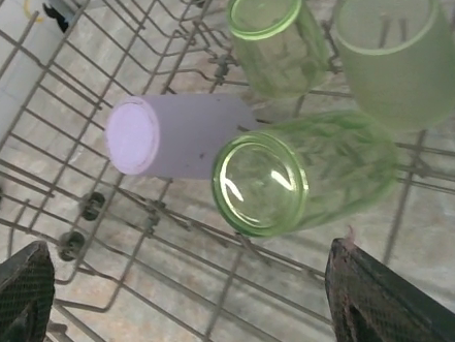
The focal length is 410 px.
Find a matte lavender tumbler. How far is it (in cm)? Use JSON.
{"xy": [167, 137], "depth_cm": 30.0}
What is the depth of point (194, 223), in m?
0.422
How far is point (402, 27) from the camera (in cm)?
23.8
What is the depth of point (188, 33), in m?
0.584
